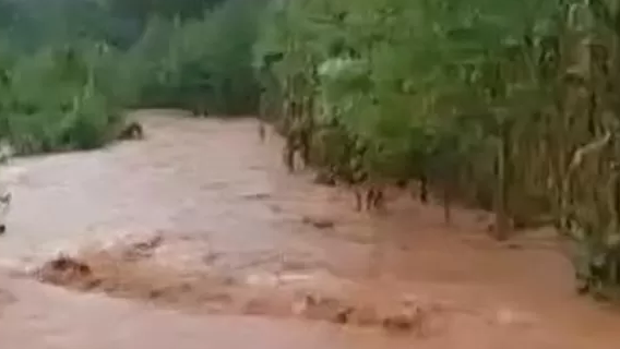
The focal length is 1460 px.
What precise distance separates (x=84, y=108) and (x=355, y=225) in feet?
29.0

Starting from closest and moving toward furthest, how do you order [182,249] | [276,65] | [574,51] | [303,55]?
[574,51] → [182,249] → [303,55] → [276,65]

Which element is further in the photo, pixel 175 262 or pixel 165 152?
pixel 165 152

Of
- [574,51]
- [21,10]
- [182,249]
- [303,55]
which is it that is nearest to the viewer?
[574,51]

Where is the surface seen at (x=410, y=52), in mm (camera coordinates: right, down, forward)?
(616, -743, 8920)

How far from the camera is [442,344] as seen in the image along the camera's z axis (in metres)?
5.97

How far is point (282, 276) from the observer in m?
7.84

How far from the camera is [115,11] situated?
84.6 feet

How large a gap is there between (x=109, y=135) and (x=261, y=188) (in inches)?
254

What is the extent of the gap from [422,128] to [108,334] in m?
3.77

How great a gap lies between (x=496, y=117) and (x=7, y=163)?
695 cm

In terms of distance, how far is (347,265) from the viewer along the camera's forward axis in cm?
814

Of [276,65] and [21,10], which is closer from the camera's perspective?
[276,65]

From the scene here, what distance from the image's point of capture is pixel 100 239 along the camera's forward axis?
30.6 feet

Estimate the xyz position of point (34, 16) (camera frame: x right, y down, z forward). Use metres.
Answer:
(-4.28, -2.45, 22.84)

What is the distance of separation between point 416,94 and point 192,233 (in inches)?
67.6

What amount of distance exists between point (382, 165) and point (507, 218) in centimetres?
174

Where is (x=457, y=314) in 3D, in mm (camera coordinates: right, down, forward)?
(666, 632, 6591)

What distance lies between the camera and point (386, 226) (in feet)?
31.7

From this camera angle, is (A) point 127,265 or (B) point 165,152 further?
(B) point 165,152

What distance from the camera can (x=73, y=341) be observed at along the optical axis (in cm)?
604

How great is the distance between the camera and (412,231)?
934 cm

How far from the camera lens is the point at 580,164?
715cm
